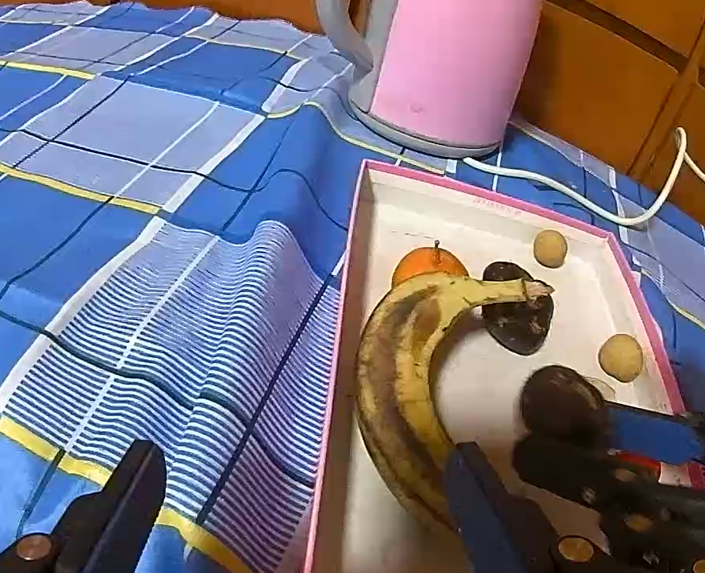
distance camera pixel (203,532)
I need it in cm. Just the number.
13.7
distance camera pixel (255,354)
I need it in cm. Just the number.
19.2
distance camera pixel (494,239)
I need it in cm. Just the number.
32.5
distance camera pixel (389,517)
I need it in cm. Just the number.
17.6
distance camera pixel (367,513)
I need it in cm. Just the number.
17.5
